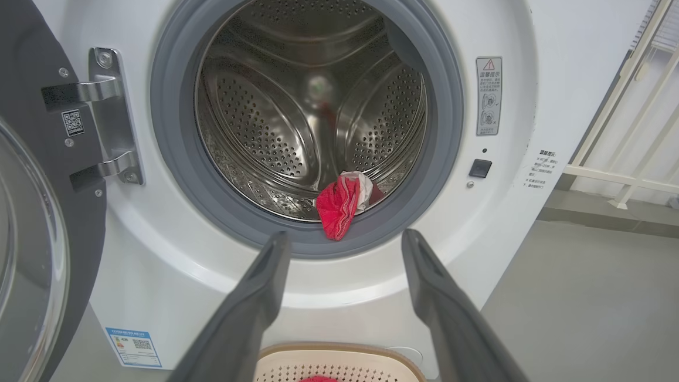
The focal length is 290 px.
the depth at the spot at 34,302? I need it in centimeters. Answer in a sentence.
The camera sees the spot at 34,302 at a depth of 18.2 cm.

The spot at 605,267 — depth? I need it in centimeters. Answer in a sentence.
The spot at 605,267 has a depth from the camera of 96.1 cm.

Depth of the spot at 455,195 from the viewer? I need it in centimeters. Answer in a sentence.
The distance between the lens and the spot at 455,195 is 34.9 cm.

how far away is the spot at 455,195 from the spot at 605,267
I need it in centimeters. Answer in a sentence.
Between the spot at 605,267 and the spot at 455,195, the distance is 104.8 cm.

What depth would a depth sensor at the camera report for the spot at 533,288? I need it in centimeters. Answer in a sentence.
The photo places the spot at 533,288 at a depth of 83.7 cm.

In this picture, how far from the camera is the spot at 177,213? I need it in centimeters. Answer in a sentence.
From where the picture was taken, the spot at 177,213 is about 34.6 cm away.

